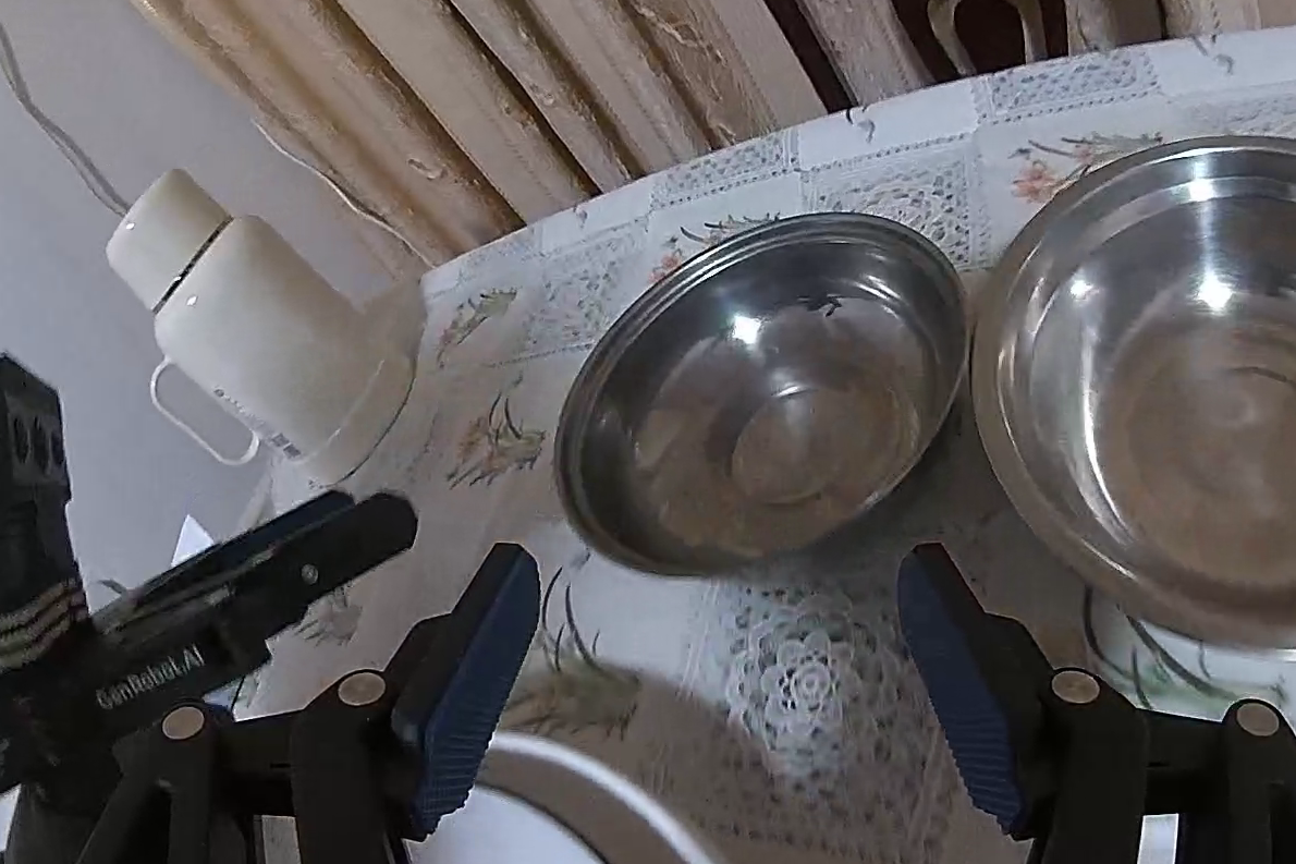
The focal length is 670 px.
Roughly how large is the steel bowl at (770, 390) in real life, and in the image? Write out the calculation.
Physical span ≈ 14.3 cm
Edge pixels: (575, 529), (950, 264)
Apparent span = √((950 - 575)² + (529 - 264)²) = 459 px
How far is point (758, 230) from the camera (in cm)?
26.2
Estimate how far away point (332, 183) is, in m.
0.910
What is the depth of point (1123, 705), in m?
0.066
